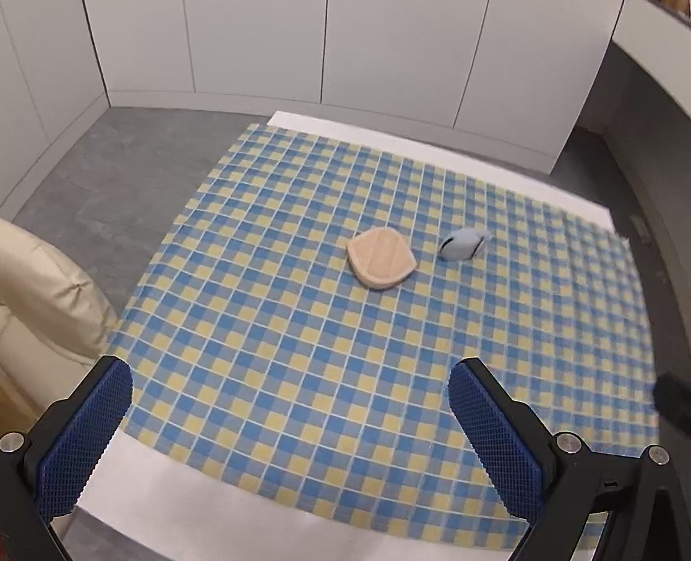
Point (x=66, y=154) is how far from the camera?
about 1065 millimetres
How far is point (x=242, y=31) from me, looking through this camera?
about 987 millimetres
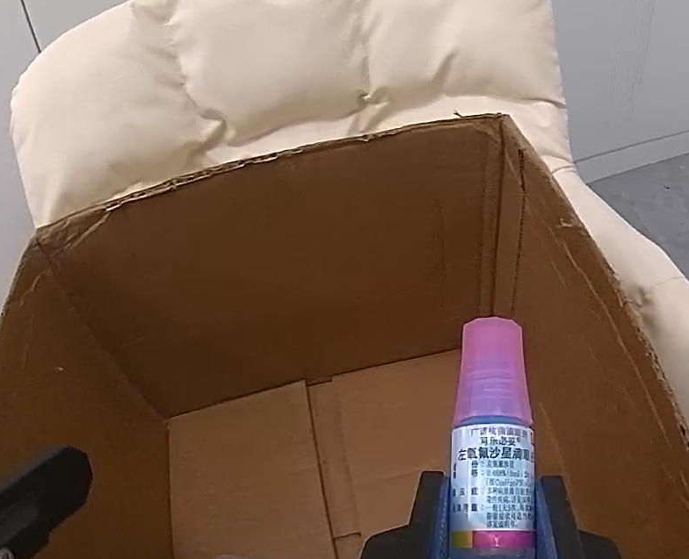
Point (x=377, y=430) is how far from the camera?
about 397 millimetres
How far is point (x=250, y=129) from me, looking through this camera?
about 484 millimetres
